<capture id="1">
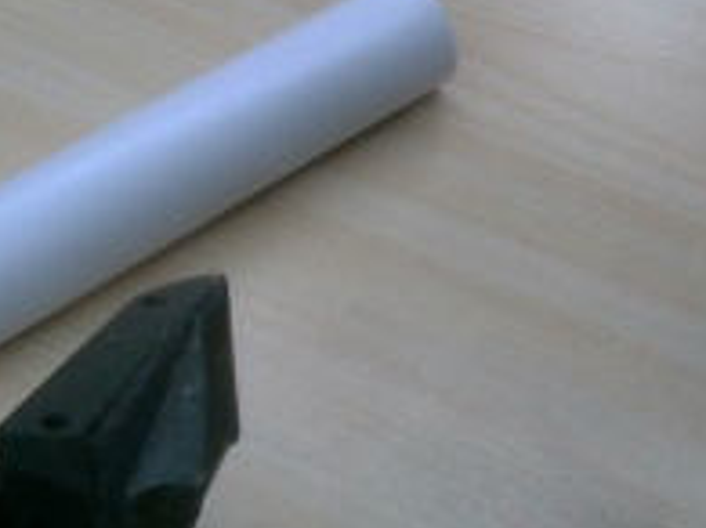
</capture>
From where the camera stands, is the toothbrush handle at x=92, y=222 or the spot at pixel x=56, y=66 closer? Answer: The toothbrush handle at x=92, y=222
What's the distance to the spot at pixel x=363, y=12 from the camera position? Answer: About 0.166 metres
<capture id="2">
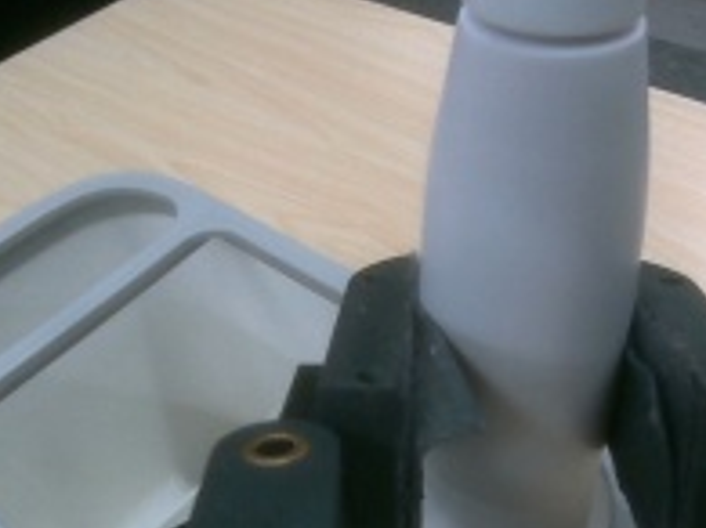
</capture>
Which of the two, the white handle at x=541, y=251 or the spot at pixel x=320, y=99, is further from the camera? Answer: The spot at pixel x=320, y=99
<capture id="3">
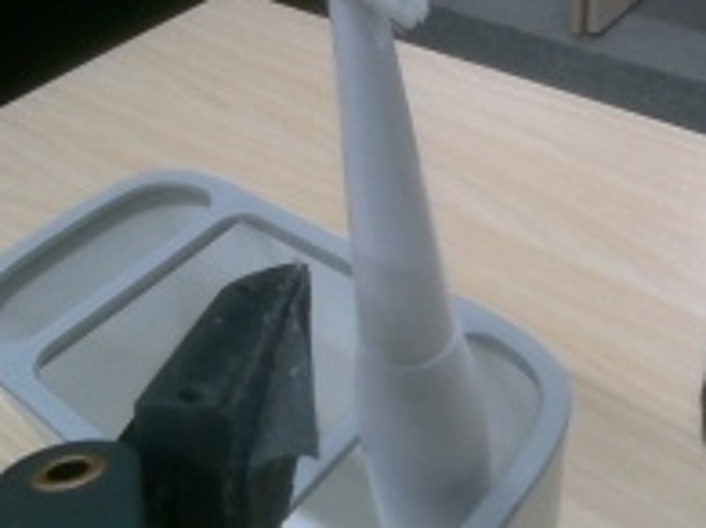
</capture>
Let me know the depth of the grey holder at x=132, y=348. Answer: About 0.210 metres
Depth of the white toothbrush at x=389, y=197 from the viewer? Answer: About 0.094 metres
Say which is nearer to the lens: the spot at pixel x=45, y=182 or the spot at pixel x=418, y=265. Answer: The spot at pixel x=418, y=265
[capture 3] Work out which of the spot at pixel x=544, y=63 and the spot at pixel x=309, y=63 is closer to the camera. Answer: The spot at pixel x=309, y=63
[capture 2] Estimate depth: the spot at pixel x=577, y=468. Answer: About 0.090 metres
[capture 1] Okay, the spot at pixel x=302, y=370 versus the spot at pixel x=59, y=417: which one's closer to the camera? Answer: The spot at pixel x=59, y=417
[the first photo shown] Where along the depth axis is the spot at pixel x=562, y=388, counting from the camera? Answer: About 0.144 metres
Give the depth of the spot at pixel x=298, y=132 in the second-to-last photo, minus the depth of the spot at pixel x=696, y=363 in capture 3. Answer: 0.091 metres
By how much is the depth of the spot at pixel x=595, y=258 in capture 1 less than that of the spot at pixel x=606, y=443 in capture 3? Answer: 0.114 metres
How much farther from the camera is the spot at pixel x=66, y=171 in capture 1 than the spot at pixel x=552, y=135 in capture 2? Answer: 0.079 metres
